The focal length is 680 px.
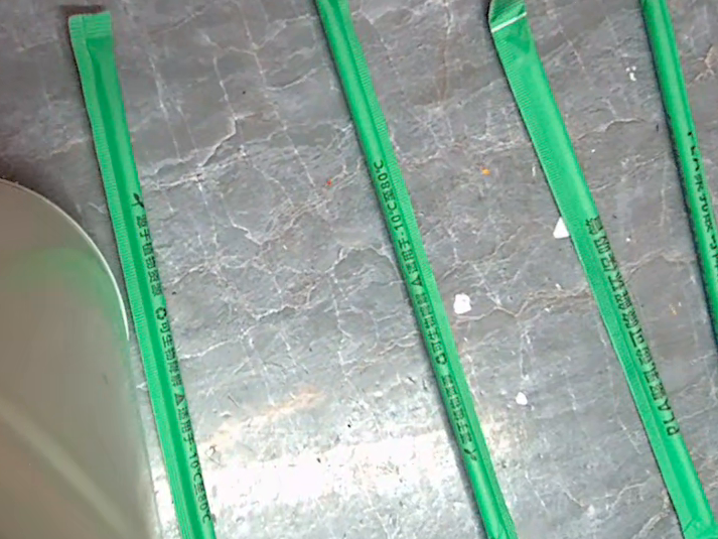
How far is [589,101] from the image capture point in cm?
28.2

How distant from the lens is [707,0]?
0.969 ft

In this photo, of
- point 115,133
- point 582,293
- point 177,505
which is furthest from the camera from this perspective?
point 582,293

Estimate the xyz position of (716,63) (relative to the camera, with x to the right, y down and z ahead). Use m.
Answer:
(0.130, -0.075, 0.301)

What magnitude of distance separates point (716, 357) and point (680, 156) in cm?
7.9

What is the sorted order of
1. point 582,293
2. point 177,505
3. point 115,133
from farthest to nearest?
point 582,293 → point 177,505 → point 115,133

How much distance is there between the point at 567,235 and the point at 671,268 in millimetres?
47

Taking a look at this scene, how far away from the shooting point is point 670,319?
0.309 m

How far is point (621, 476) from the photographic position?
12.23 inches

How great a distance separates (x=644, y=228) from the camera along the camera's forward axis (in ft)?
0.980

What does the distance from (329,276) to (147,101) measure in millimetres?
87

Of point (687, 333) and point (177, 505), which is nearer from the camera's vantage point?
point (177, 505)

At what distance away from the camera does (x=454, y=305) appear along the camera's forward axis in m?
0.272

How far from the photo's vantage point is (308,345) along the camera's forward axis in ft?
0.824

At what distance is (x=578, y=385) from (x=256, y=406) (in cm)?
12.9

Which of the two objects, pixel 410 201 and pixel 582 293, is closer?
pixel 410 201

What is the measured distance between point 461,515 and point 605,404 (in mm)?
70

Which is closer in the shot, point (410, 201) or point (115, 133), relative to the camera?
point (115, 133)

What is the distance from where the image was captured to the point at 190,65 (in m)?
0.221

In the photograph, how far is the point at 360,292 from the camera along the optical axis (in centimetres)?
25.6

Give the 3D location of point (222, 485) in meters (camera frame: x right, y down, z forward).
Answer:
(-0.051, 0.073, 0.245)

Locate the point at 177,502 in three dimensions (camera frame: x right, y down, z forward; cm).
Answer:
(-6.6, 7.8, 23.8)
